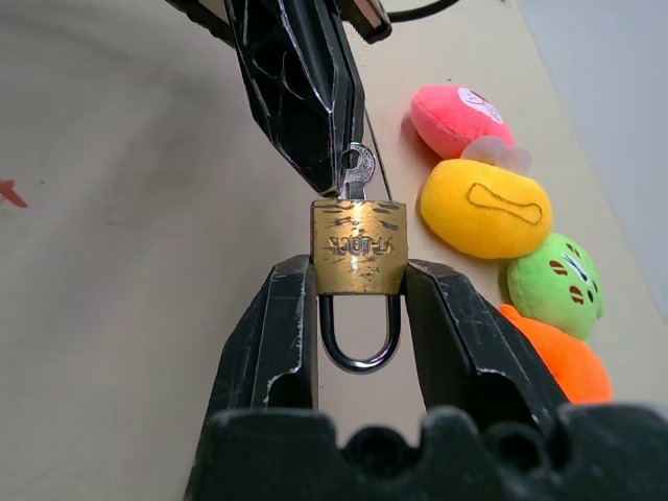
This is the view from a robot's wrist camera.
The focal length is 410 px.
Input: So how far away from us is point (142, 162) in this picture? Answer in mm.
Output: 206 mm
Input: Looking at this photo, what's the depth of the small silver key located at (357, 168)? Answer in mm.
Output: 119 mm
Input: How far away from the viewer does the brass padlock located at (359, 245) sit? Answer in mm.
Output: 112 mm
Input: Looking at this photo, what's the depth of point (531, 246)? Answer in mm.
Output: 308 mm
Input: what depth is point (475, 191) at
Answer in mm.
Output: 292 mm
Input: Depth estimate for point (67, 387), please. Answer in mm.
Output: 153 mm
